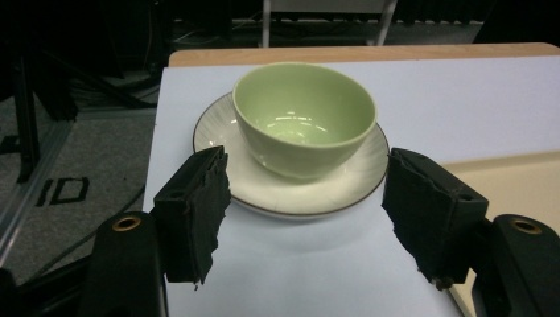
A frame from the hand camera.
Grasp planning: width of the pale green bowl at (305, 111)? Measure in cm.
11.0 cm
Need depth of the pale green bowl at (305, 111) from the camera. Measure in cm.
30.0 cm
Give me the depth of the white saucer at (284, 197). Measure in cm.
24.4 cm
